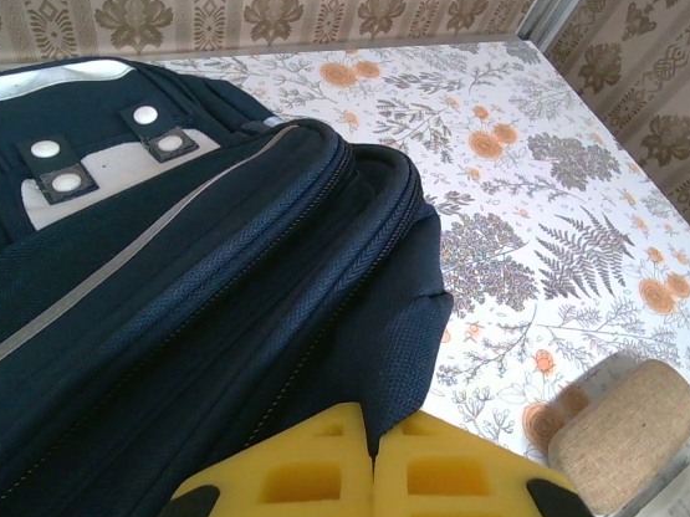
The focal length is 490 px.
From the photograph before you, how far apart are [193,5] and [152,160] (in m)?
0.27

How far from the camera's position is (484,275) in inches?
17.14

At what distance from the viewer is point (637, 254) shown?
50.5 centimetres

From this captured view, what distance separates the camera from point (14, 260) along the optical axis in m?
0.24

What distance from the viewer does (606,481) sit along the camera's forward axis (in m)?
0.33

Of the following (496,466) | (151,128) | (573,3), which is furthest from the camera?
(573,3)

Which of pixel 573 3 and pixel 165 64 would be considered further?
pixel 573 3

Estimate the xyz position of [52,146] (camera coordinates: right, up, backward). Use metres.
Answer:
(-0.168, 0.065, -0.282)

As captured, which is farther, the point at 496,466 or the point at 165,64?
the point at 165,64

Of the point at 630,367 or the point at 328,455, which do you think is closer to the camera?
the point at 328,455

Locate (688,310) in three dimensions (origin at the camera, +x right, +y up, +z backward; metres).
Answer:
(0.353, -0.053, -0.481)

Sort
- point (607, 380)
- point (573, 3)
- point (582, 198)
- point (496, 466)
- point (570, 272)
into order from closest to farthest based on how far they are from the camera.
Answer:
point (496, 466), point (607, 380), point (570, 272), point (582, 198), point (573, 3)

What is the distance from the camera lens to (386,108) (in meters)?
0.52

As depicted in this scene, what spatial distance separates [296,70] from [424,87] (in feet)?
0.50

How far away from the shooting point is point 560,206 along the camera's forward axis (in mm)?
512

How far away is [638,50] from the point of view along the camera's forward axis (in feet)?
2.00

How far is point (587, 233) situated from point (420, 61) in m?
0.28

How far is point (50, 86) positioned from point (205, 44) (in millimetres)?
235

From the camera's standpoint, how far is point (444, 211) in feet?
1.52

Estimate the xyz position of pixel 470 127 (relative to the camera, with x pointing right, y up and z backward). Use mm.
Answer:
(143, 150, -544)

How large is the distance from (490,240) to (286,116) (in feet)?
0.76

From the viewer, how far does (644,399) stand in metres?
0.36

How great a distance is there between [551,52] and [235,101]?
57.7cm
